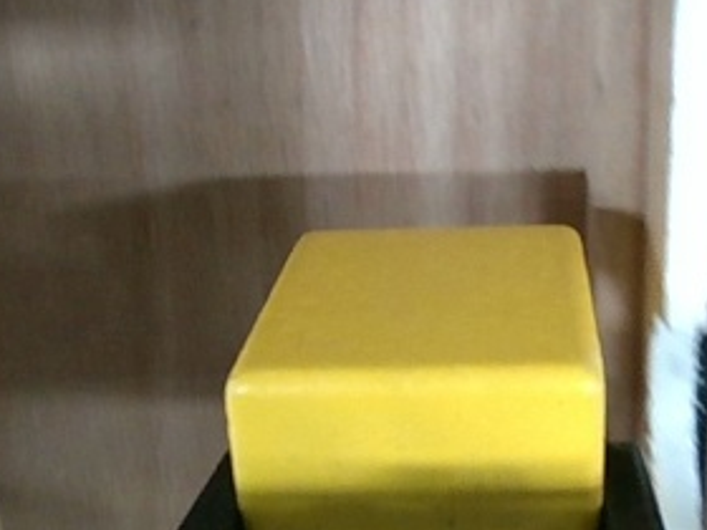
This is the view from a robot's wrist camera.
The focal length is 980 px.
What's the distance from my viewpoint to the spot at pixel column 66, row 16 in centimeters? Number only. 19.4
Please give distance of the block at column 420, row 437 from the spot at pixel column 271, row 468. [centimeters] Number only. 2.1
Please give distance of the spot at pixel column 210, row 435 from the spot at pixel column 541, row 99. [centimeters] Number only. 11.1
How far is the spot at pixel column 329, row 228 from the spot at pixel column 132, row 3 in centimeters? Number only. 5.8
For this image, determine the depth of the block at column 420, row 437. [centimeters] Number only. 13.1
